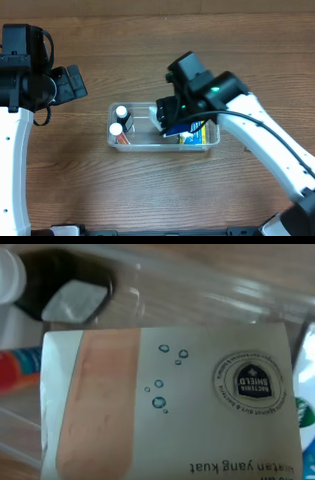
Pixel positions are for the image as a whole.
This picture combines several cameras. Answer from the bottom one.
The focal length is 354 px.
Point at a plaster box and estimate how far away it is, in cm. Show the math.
Location: (168, 430)
Edge pixels: (43, 447), (300, 447)
Apparent size = 300 - 43 = 257 px
Actual size ~ 6.0 cm
Depth = focal length * actual size / apparent size = 354 * 6.0 / 257 = 8.3 cm
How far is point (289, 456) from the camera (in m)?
0.08
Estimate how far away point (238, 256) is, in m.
0.25
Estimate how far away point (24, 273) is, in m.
0.19
